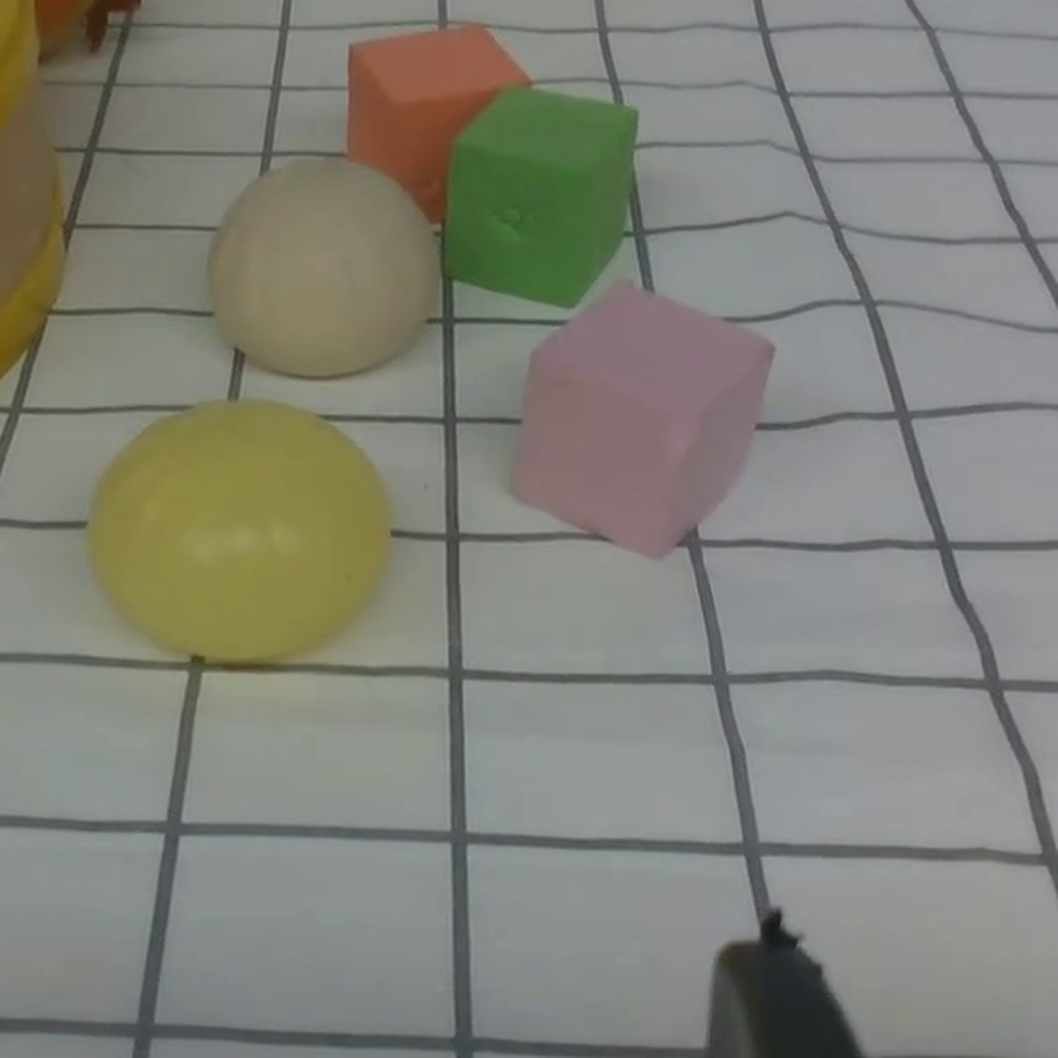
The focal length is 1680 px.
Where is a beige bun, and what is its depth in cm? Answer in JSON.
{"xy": [322, 266], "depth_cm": 35.0}
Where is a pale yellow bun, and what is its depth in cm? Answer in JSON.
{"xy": [238, 527], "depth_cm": 28.6}
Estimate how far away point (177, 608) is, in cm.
29.4
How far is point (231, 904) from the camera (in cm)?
26.6
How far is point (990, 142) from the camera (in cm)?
43.3
